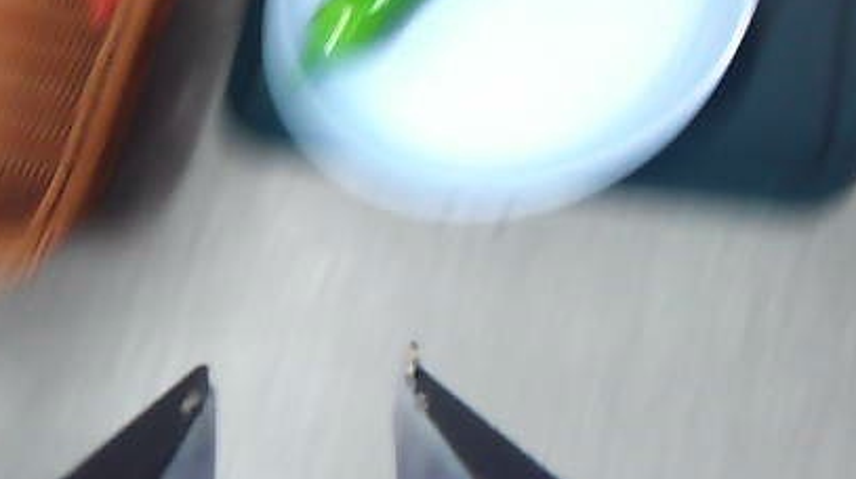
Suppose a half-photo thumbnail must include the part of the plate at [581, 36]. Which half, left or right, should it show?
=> Right
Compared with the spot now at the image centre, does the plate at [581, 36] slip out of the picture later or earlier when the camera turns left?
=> Earlier
